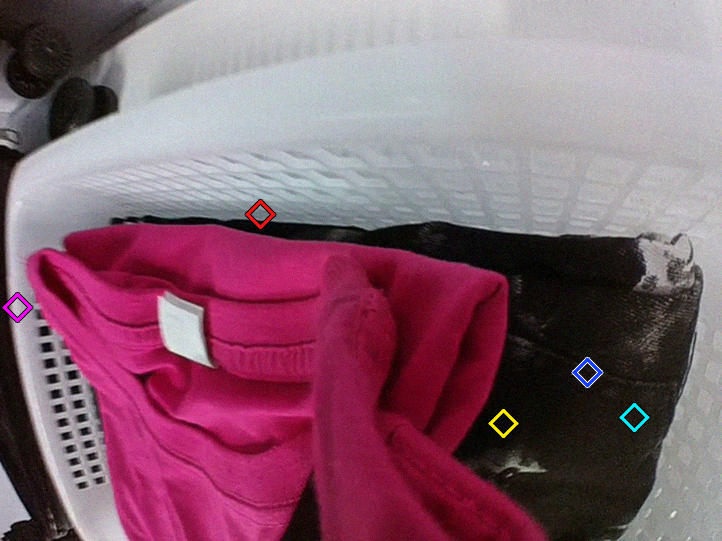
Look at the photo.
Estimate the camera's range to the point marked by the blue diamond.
9.7 centimeters
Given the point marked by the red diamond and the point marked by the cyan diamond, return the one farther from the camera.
The point marked by the red diamond
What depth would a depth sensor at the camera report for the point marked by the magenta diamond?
16.4 centimeters
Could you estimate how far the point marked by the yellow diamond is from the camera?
11.5 centimeters
